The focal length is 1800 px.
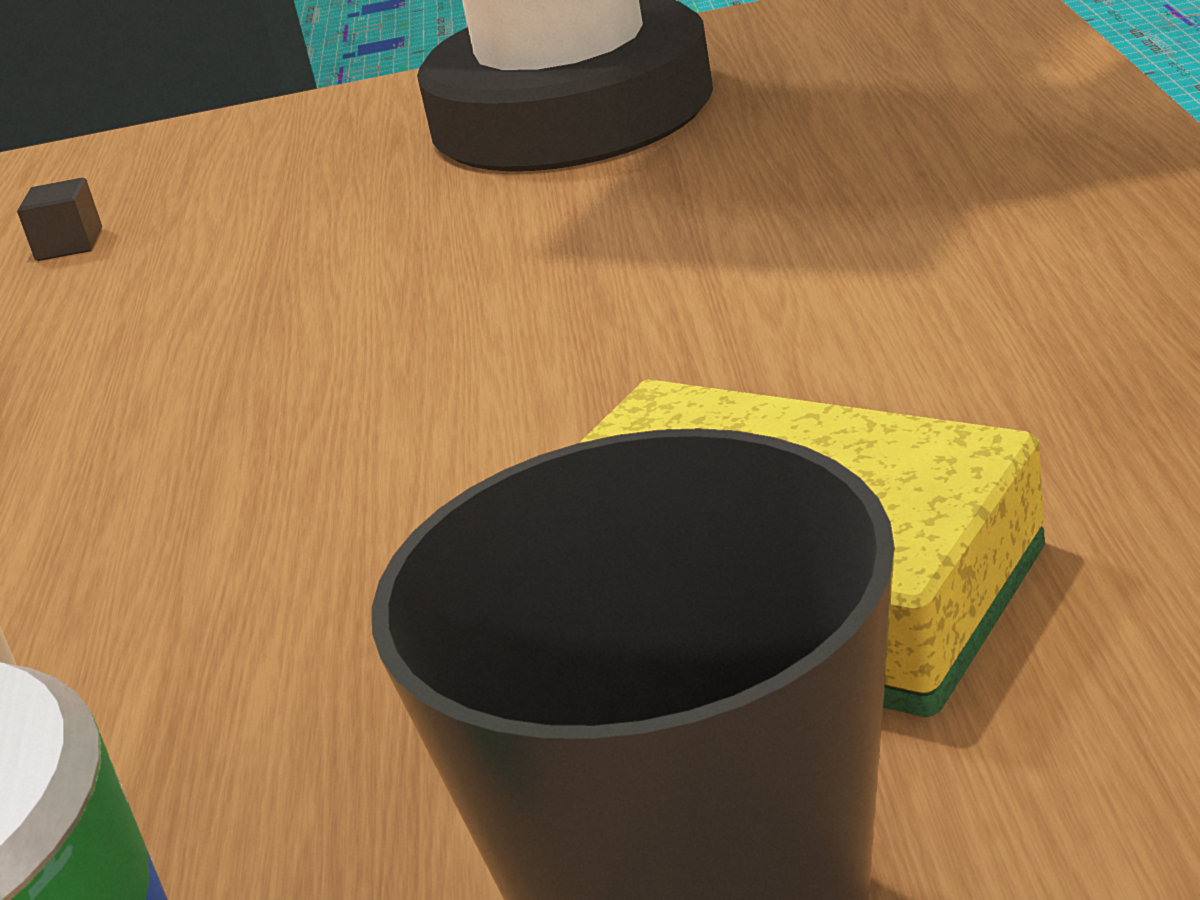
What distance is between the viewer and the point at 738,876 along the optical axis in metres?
0.299

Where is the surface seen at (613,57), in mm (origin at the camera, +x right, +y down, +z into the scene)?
(5, -158, 727)

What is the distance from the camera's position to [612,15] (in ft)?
2.396

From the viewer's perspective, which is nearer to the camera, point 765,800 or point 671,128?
point 765,800

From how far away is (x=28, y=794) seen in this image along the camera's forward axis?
0.838 feet

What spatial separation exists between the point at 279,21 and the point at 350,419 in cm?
188.5

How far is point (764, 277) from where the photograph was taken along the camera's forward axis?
2.001ft

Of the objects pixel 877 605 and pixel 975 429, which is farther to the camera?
pixel 975 429

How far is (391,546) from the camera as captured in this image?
0.504m

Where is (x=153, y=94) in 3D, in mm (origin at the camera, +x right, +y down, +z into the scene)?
(-557, -444, 2248)

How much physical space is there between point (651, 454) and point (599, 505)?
1.5 cm

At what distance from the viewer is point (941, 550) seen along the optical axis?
1.312 ft

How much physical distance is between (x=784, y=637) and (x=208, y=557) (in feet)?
0.723

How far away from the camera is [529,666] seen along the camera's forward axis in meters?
0.357

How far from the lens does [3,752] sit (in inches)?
10.43

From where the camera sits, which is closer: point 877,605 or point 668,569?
point 877,605

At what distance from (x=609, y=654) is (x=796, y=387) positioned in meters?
0.195
